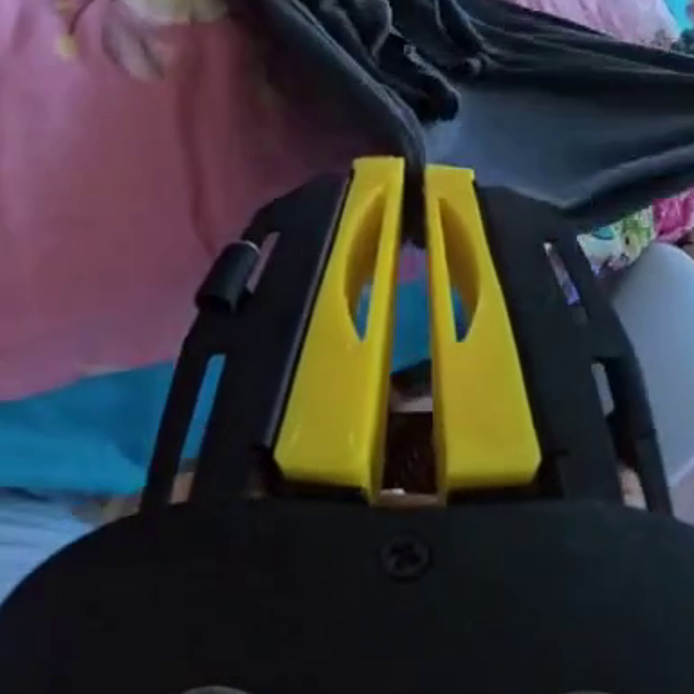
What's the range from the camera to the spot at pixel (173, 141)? About 9.9 in from the camera.
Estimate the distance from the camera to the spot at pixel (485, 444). 2.8 in.
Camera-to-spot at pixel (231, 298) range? Maybe 3.4 in.
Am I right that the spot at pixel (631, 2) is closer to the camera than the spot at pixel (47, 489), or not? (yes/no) No.
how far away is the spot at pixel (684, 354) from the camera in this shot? That's 16.7 in.
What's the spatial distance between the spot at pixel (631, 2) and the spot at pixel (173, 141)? Roughly 35.7 in.
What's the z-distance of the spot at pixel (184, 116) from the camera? 9.9 in or so.
